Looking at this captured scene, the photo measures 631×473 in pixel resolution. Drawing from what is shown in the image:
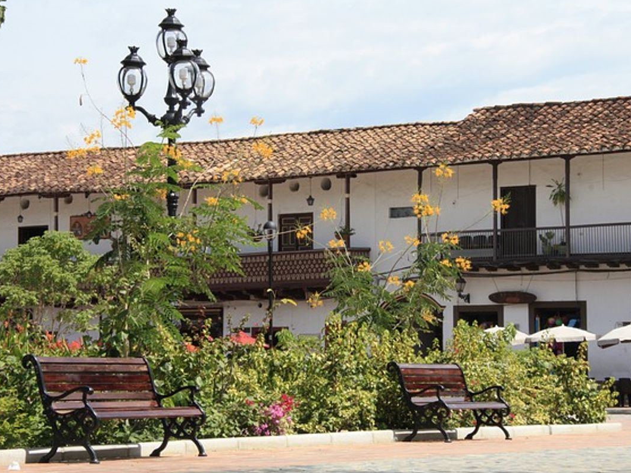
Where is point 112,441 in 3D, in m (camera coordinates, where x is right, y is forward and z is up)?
(-1.89, 13.80, -1.91)

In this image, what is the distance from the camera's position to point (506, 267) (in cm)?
3902

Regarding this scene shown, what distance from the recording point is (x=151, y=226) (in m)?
15.8

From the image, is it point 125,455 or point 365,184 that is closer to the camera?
point 125,455

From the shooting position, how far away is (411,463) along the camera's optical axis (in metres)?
12.4

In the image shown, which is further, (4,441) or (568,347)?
(568,347)

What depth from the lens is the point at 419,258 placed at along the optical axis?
2367cm

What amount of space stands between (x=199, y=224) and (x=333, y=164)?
25.9 m

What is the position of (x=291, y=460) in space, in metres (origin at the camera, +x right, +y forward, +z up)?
(-0.20, 12.86, -1.94)

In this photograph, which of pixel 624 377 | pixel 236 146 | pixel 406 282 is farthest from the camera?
pixel 236 146

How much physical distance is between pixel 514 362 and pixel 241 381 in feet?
17.5

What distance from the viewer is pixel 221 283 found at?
43.1 m

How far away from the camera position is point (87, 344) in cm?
1563

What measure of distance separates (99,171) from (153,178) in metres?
0.71

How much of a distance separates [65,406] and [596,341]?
88.1 feet

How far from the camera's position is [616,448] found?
14.9 m

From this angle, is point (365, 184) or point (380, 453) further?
point (365, 184)

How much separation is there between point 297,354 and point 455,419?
206 cm

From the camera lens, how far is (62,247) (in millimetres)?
42700

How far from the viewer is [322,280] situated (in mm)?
40969

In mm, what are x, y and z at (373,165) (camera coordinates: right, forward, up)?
(1628, 41590, 2004)

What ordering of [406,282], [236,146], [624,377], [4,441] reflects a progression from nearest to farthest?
[4,441] → [406,282] → [624,377] → [236,146]

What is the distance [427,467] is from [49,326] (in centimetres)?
3272
